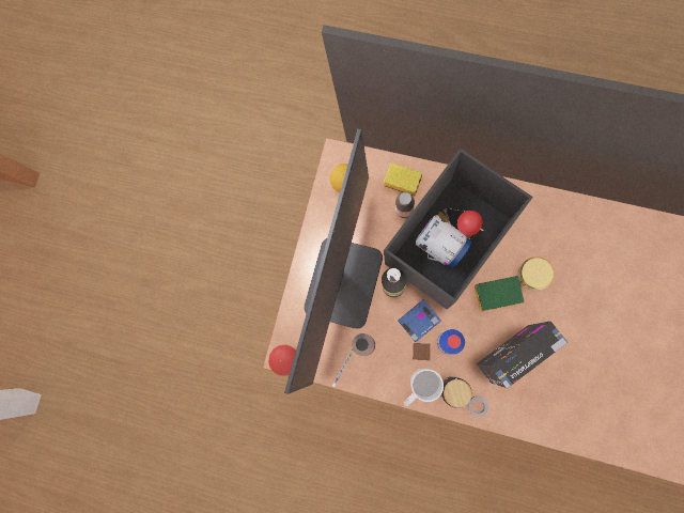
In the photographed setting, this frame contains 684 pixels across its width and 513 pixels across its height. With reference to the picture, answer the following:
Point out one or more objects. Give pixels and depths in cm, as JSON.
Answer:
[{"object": "can", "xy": [535, 274], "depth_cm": 146.4}, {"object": "bottle", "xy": [363, 344], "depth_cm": 137.4}, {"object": "jar", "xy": [444, 242], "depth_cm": 134.1}, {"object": "sponge", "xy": [499, 293], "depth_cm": 146.2}]

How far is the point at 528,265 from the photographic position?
57.84 inches

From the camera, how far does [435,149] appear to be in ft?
6.141

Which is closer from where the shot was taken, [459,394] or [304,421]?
[459,394]

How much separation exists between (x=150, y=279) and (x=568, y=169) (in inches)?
62.54

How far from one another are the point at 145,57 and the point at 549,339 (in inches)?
80.27

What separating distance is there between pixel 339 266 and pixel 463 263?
0.371 m

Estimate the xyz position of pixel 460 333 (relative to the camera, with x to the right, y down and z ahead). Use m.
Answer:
(0.284, 0.186, 1.390)

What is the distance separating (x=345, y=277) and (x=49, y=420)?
1468 millimetres

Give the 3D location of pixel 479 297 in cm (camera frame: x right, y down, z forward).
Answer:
(34.9, 10.4, 146.6)

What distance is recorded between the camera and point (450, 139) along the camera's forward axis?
1759 millimetres

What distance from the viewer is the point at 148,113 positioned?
2.414 meters

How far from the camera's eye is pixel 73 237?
7.728 feet

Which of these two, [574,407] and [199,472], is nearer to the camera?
[574,407]

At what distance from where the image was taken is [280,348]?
1.465 m

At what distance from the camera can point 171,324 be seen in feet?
7.415

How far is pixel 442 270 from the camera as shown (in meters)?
1.519

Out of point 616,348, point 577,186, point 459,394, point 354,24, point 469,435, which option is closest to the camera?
point 459,394
